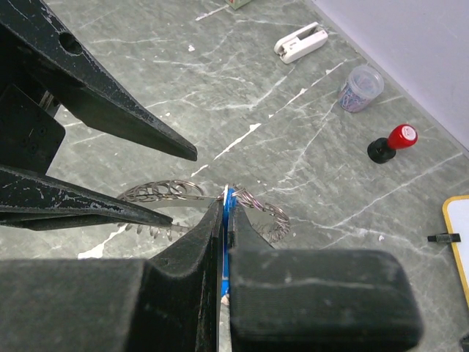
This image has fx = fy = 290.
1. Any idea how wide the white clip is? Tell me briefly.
1.7 inches
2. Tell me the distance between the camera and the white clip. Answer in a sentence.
The white clip sits about 20.2 inches away.
